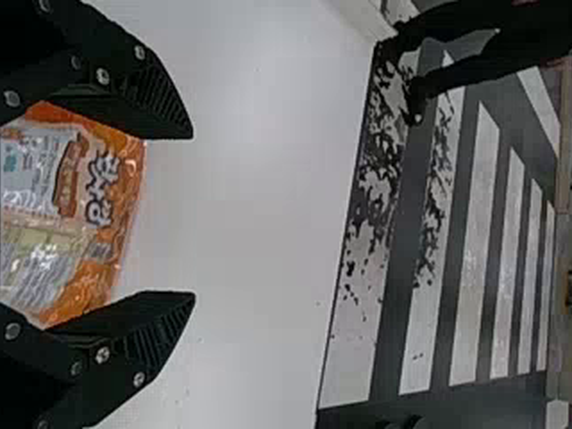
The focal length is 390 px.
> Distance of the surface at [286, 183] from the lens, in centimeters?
50.1cm
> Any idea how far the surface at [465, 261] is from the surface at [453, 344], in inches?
24.2in
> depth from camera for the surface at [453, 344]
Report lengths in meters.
2.685m
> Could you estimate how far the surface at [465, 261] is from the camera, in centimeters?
283.6cm
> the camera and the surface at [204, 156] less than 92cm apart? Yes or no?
Yes
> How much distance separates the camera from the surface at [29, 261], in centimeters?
26.3cm
